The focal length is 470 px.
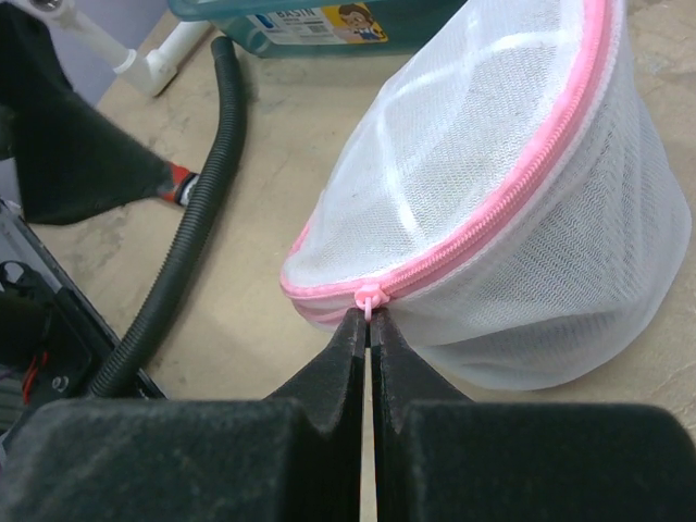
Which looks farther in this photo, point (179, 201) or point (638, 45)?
point (179, 201)

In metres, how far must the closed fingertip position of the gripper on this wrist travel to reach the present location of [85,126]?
0.15

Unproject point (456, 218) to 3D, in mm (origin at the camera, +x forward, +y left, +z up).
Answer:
(129, -30, 12)

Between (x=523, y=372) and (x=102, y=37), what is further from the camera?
(x=102, y=37)

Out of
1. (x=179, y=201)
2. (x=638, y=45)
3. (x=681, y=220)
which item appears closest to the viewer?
(x=681, y=220)

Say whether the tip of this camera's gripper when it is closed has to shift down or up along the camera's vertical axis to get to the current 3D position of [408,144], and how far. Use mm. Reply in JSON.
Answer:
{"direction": "up", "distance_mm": 54}

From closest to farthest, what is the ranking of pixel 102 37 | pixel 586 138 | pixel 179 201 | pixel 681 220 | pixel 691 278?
pixel 586 138 → pixel 681 220 → pixel 691 278 → pixel 179 201 → pixel 102 37

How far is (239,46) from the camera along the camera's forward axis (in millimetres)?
514

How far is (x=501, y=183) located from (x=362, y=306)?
2.01 inches

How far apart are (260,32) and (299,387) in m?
0.41

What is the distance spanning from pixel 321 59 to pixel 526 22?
32.7 cm

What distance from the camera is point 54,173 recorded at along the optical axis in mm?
209

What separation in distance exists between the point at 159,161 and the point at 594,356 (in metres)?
0.19

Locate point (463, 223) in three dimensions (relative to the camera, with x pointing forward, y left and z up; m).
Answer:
(0.126, -0.031, 0.010)

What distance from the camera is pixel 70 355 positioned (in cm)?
42.6

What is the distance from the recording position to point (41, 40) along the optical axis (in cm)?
22.2

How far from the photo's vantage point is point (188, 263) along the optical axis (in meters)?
0.39

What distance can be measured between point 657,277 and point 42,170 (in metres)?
0.26

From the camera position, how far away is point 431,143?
14.1 cm

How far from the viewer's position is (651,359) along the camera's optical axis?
0.701ft

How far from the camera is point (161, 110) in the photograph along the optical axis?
1.796ft

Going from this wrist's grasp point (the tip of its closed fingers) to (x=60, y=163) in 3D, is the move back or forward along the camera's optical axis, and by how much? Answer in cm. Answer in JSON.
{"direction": "forward", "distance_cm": 5.9}

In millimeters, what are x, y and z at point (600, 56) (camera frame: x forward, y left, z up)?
(124, -68, 55)

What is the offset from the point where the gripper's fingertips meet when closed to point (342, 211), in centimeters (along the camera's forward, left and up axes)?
(0.6, 0.8, 3.4)

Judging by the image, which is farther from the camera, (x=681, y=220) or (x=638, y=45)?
(x=638, y=45)

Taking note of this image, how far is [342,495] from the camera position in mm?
59

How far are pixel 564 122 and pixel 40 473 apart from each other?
0.13 m
